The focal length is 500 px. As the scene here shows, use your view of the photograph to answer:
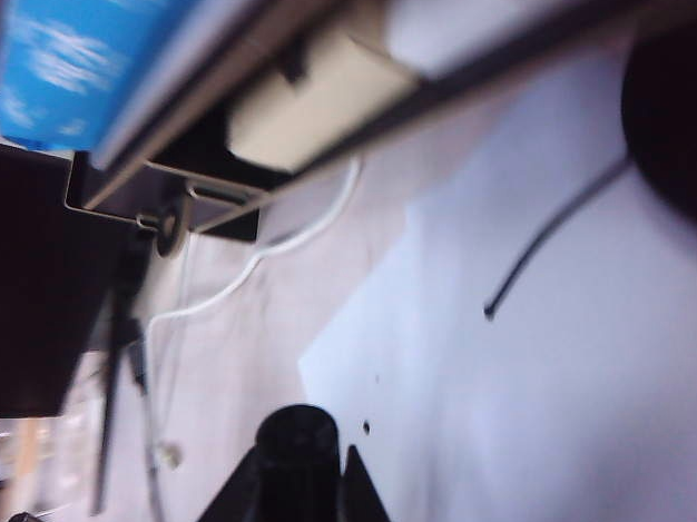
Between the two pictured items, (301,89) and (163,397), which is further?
(163,397)

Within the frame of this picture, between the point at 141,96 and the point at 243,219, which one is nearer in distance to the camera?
the point at 141,96

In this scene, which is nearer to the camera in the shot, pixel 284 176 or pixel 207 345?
pixel 284 176

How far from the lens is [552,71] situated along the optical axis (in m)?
0.180

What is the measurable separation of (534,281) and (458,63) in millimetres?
76

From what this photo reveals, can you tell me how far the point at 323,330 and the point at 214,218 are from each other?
0.305 ft

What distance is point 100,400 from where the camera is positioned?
652 mm

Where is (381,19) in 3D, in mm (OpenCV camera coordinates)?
(10, -74, 156)

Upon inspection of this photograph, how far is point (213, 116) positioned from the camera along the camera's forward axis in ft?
0.746

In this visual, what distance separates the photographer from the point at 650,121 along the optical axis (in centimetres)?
13.2

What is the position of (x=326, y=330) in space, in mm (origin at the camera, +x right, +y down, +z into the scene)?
(-12, 37, 270)

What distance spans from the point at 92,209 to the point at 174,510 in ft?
0.850

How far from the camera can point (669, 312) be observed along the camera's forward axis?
0.135m

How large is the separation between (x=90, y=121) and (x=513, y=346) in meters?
0.188

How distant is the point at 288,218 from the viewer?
32.9 cm

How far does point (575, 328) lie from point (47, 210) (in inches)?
16.60

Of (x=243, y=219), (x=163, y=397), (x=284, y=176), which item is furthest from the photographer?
(x=163, y=397)

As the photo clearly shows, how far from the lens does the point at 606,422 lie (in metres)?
0.144

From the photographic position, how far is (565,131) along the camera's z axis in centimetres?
17.1

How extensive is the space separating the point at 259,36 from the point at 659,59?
0.351 feet

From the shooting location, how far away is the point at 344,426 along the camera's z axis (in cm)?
24.5

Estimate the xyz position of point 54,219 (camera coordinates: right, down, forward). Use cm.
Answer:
(-24.9, -3.5, 43.3)

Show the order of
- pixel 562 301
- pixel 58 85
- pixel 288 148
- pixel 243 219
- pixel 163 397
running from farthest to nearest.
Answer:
1. pixel 163 397
2. pixel 243 219
3. pixel 288 148
4. pixel 58 85
5. pixel 562 301
